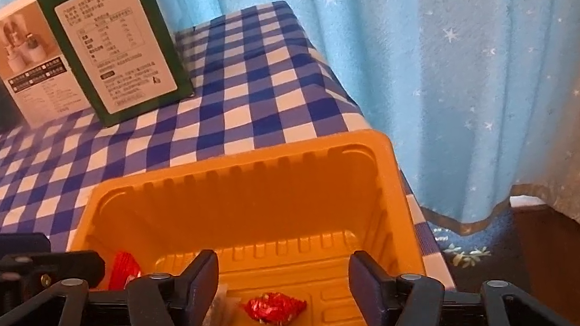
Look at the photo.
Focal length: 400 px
Which of the green box at pixel column 100, row 9 or the red printed candy at pixel column 274, row 307 would leave more free room in a box after being packed?
the red printed candy

Comparing the red printed candy at pixel column 274, row 307 with the green box at pixel column 100, row 9, is it an error to call the red printed candy at pixel column 274, row 307 the smaller one?
no

